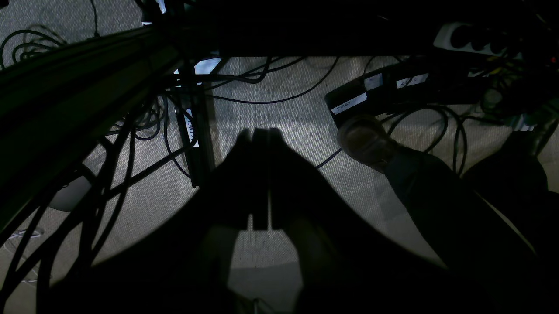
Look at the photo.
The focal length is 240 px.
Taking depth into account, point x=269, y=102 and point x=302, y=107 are 84 millimetres apart.
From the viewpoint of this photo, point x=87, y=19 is 512 millimetres away.
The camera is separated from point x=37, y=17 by 506 millimetres.
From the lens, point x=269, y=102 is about 592 millimetres away.
